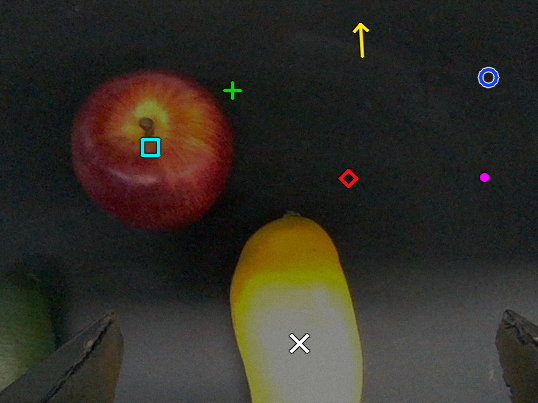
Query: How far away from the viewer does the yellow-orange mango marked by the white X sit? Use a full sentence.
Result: From where the picture was taken, the yellow-orange mango marked by the white X is about 199 mm away.
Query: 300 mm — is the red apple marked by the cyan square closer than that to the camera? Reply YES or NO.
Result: YES
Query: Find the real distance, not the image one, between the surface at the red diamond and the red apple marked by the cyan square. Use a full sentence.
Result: The straight-line distance between the surface at the red diamond and the red apple marked by the cyan square is 120 mm.
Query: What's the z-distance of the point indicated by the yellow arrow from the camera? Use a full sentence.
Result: The range from the camera to the point indicated by the yellow arrow is 306 mm.
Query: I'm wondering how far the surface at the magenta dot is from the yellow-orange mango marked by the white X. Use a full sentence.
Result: The estimated distance from the surface at the magenta dot to the yellow-orange mango marked by the white X is 164 mm.
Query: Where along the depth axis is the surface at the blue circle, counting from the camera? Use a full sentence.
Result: In this image, the depth of the surface at the blue circle is roughly 302 mm.
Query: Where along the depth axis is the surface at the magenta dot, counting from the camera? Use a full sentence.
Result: From the lens, the surface at the magenta dot is about 281 mm away.
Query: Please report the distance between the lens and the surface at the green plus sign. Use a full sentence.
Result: Relative to the camera, the surface at the green plus sign sits at a depth of 285 mm.
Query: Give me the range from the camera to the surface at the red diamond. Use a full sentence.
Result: In this image, the depth of the surface at the red diamond is roughly 274 mm.
